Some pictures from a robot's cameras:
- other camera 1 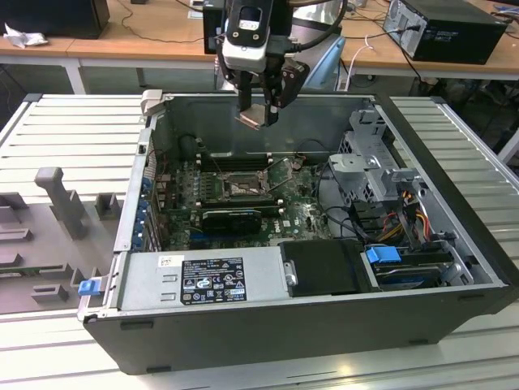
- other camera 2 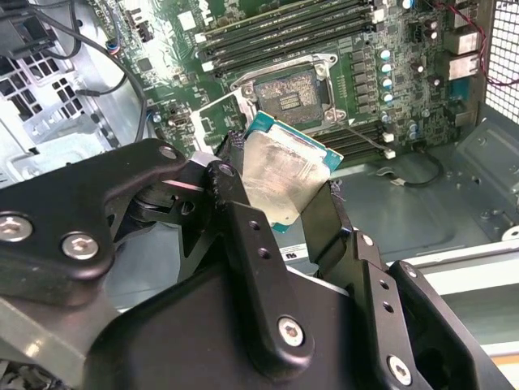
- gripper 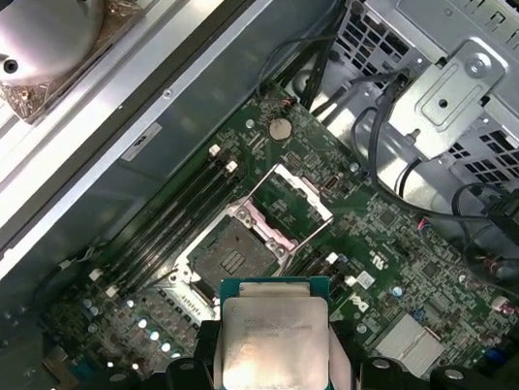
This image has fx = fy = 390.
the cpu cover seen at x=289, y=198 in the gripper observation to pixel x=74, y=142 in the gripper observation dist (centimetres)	22
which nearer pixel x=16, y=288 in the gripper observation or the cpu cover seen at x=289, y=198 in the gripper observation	pixel x=16, y=288 in the gripper observation
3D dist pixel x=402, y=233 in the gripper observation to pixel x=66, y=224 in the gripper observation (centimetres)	27
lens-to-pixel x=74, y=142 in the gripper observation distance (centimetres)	37
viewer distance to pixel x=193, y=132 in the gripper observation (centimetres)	30
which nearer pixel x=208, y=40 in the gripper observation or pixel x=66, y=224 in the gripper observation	pixel x=208, y=40 in the gripper observation
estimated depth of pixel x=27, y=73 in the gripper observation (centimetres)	34
